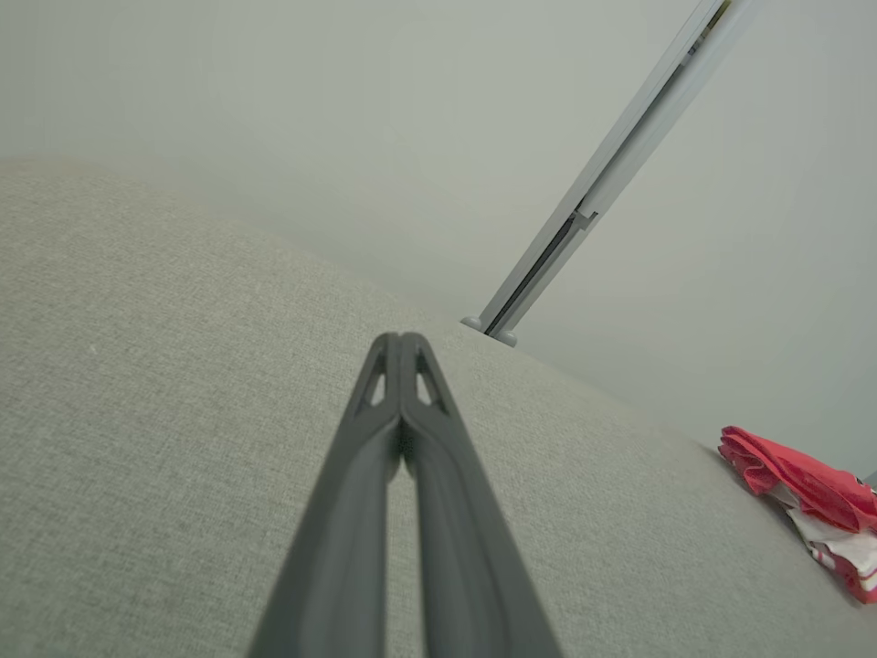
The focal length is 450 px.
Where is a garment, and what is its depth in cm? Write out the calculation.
Pixel: (840, 504)
Opposite edges: (812, 551), (873, 493)
Span in the image = sqrt((873 - 812)^2 + (551 - 493)^2) = 84 px
Actual span ≈ 8.4 cm
Depth = focal length * actual span / span in the image = 450 * 8.4 / 84 = 45.0 cm
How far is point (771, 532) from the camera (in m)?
0.433
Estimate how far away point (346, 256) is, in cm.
79.0
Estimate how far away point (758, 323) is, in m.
0.849
